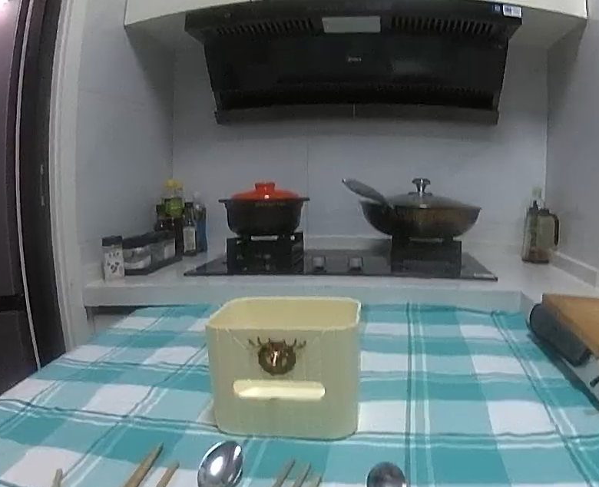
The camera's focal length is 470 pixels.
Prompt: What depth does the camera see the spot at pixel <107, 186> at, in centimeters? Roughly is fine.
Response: It's 121 cm away.

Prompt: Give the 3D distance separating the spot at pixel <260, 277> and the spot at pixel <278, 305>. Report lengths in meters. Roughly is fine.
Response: The distance is about 0.49 m.

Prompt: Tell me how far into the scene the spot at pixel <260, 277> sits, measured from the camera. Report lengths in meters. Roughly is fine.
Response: About 1.07 m.

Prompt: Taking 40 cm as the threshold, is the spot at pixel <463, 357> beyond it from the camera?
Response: Yep

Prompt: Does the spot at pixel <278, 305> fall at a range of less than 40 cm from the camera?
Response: Nope

